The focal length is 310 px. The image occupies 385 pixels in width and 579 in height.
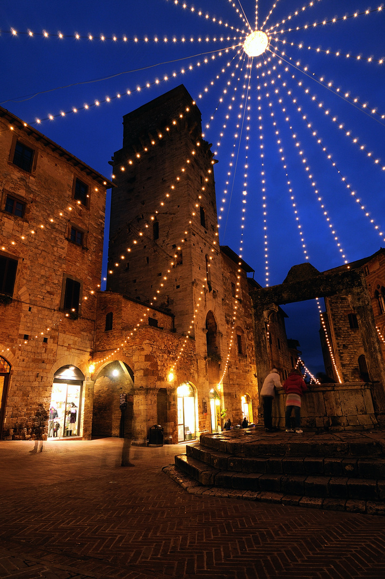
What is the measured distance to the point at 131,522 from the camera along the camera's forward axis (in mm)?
3490

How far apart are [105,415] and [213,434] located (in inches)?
397

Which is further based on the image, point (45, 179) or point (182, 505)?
point (45, 179)

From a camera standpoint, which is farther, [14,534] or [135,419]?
[135,419]

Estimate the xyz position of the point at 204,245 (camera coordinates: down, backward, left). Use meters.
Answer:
(-2.84, -20.16, -0.79)

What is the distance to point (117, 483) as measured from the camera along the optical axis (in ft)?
17.5

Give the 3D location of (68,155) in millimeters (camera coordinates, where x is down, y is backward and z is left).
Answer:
(-6310, -14758, 5793)

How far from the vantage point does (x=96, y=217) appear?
1606 centimetres

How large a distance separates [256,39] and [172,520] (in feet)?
29.0

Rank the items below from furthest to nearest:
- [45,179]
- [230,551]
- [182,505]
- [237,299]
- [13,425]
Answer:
[237,299]
[45,179]
[13,425]
[182,505]
[230,551]

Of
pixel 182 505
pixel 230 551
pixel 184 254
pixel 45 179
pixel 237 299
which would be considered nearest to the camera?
pixel 230 551

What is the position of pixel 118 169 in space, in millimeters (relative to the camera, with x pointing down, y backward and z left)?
(-9036, -23688, 5579)

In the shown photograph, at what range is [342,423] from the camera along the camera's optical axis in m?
6.41

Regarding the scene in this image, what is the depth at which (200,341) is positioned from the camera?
17.5 m

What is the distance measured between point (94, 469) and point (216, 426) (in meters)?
12.2

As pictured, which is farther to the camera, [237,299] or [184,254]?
[237,299]

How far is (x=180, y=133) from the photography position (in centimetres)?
2102

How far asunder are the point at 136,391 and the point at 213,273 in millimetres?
10177

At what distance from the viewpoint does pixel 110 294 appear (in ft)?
48.1

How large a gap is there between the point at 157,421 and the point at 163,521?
9.95 m

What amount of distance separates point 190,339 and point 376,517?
13.3 metres

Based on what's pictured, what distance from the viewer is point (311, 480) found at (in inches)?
165

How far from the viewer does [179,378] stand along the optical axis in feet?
48.4
